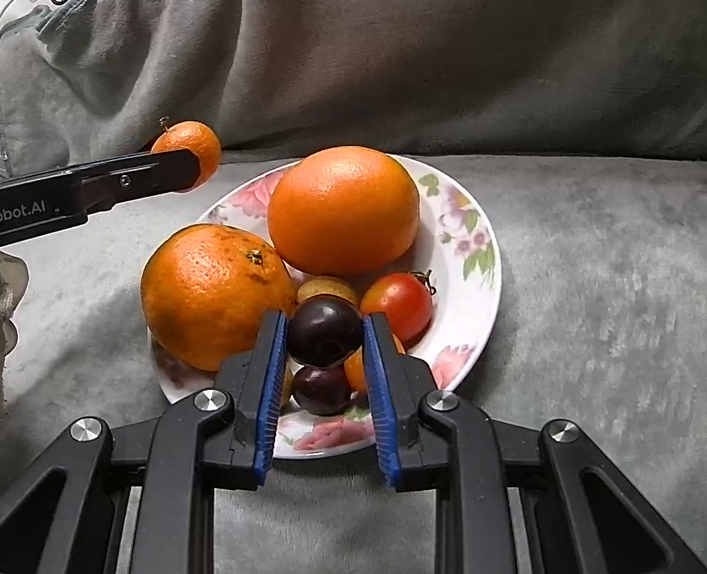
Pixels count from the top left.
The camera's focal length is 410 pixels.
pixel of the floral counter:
not found
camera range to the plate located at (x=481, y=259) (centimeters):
18
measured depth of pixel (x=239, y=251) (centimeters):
17
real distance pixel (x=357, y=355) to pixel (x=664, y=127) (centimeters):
25
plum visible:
YES
